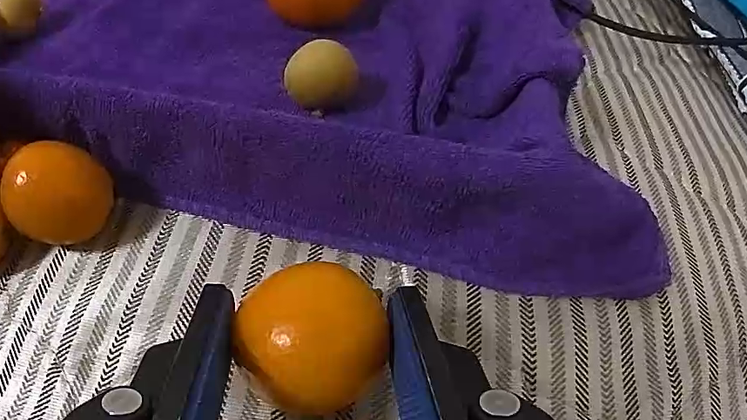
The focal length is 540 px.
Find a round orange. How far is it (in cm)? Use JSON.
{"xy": [312, 339], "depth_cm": 9.9}
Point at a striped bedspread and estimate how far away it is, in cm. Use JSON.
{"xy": [693, 400], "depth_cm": 11.3}
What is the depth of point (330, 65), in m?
0.183
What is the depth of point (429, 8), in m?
0.241
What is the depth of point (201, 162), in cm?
15.5
